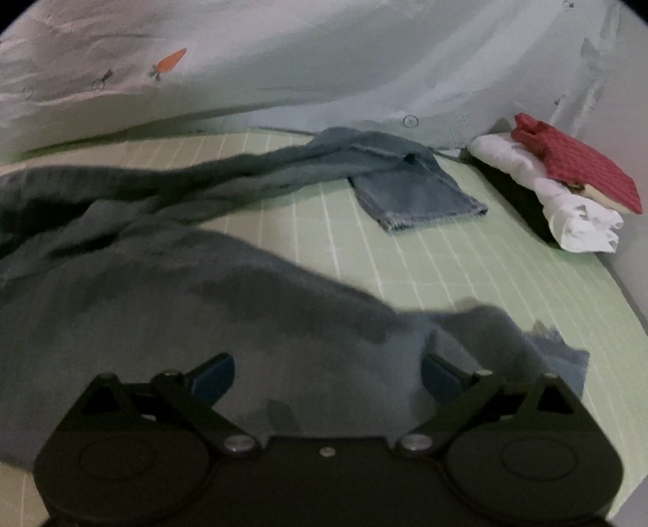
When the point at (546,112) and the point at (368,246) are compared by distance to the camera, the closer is the point at (368,246).
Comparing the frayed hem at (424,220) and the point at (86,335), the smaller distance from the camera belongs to the point at (86,335).
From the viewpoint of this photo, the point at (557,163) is 13.6 inches away.
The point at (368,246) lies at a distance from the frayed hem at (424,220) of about 3.9 inches.
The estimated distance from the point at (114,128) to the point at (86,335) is 16.9 inches.
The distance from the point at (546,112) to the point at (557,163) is 10.9 inches.
